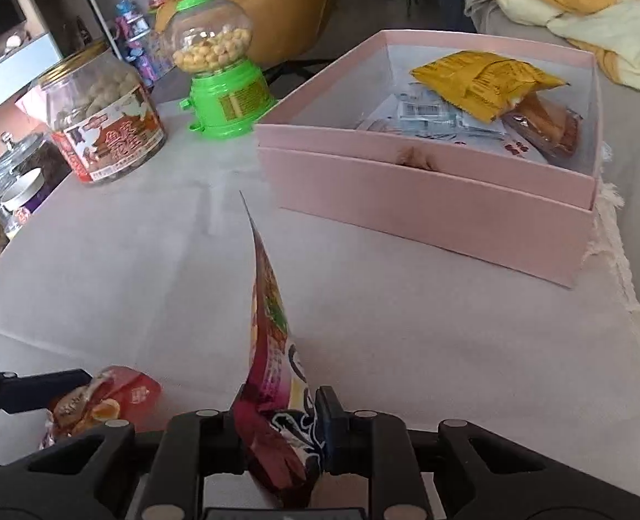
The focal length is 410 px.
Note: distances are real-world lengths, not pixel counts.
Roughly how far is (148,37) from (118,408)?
3.177 m

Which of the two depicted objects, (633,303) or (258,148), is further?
(258,148)

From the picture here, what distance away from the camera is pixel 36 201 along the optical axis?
498 mm

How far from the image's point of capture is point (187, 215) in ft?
1.009

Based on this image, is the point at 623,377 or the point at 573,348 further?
the point at 573,348

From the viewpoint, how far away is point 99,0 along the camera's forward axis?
2171 mm

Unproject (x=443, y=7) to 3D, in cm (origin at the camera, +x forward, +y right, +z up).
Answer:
(124.2, 46.4, 92.1)

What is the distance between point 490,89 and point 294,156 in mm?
133

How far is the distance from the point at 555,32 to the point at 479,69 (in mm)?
666

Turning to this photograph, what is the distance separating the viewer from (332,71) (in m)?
0.293

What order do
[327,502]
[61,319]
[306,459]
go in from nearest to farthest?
1. [306,459]
2. [327,502]
3. [61,319]

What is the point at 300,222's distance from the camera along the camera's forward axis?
271mm

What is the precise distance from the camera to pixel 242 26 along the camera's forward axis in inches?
13.17

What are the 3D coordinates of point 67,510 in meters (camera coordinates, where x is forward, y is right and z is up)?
(0.046, -0.039, -0.038)

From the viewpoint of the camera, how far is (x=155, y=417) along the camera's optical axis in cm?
18.6

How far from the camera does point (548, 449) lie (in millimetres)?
136

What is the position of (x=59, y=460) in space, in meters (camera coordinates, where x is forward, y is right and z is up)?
(0.063, -0.052, -0.040)

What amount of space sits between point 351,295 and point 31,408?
186 millimetres

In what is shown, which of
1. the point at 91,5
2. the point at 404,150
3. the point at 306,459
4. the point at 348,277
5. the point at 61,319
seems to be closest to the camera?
the point at 306,459

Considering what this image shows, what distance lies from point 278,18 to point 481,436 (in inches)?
60.46

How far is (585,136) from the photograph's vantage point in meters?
0.245

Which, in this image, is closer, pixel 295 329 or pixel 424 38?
pixel 295 329

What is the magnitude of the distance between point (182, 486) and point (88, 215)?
37.2 cm
